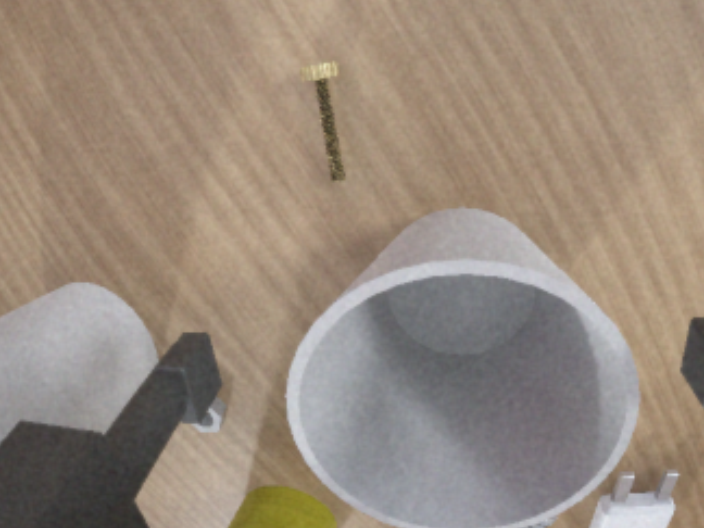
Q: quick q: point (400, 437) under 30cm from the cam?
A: Yep
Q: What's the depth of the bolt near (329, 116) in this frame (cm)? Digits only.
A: 16.3
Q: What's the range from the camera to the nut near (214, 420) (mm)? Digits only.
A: 221
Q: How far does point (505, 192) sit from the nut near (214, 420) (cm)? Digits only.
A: 15.2
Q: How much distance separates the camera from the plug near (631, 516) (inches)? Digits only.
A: 7.8
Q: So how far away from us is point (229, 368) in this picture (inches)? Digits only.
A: 8.6
